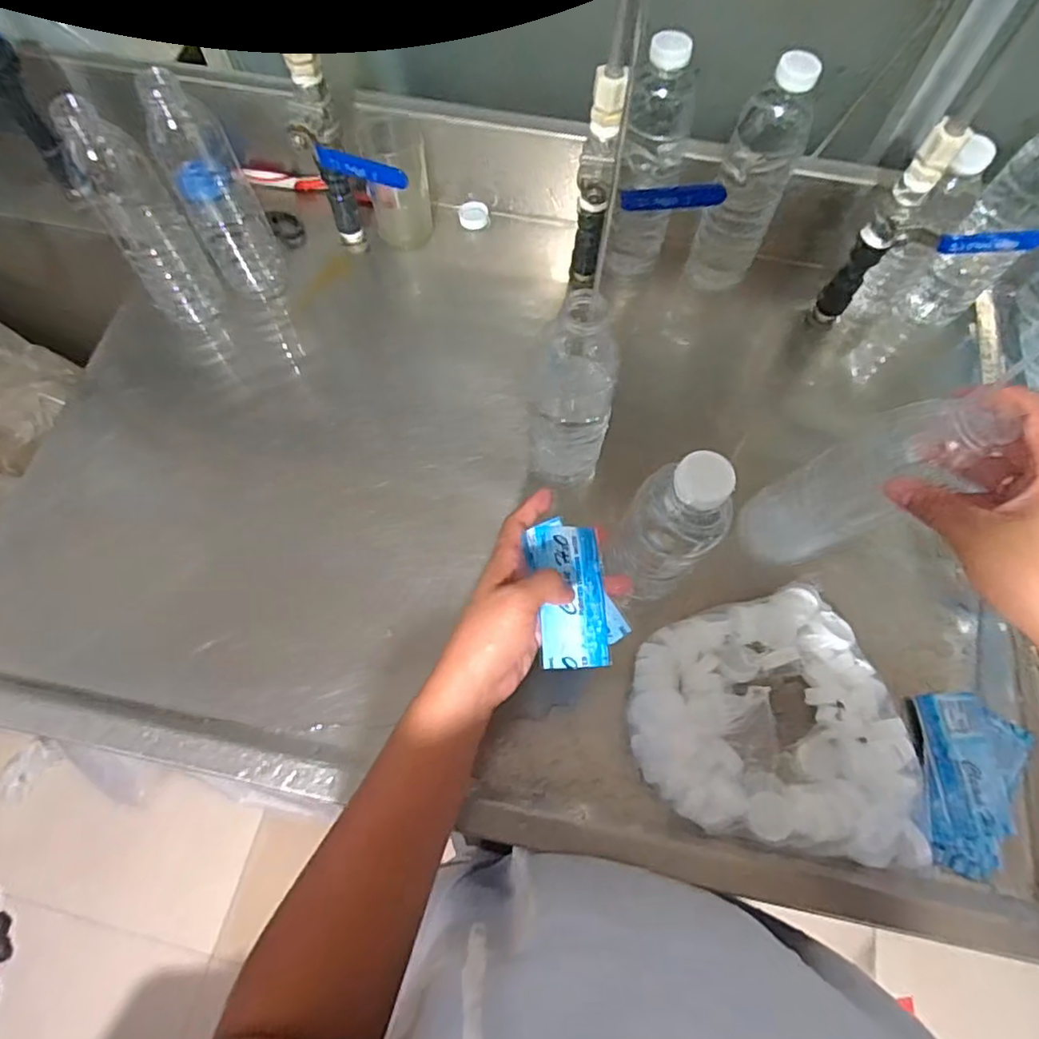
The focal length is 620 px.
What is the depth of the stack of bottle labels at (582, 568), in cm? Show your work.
Edges: (559, 516), (583, 669)
Real size ~ 10.7 cm
Size in the image = sqrt((583 - 559)**2 + (669 - 516)**2) = 155 px
Distance = focal length * real size / size in the image = 620 * 10.7 / 155 = 42.8 cm
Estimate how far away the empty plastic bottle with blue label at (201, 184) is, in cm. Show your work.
Edges: (148, 70), (274, 298)
Real size ~ 23.6 cm
Size in the image = sqrt((274 - 148)**2 + (298 - 70)**2) = 260 px
Distance = focal length * real size / size in the image = 620 * 23.6 / 260 = 56.3 cm
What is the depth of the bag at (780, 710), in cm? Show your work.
Edges: (627, 730), (910, 732)
Real size ~ 21.0 cm
Size in the image = sqrt((910 - 627)**2 + (732 - 730)**2) = 283 px
Distance = focal length * real size / size in the image = 620 * 21.0 / 283 = 46.0 cm
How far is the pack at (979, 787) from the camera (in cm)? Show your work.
Edges: (966, 693), (988, 881)
Real size ~ 14.2 cm
Size in the image = sqrt((988 - 966)**2 + (881 - 693)**2) = 189 px
Distance = focal length * real size / size in the image = 620 * 14.2 / 189 = 46.6 cm
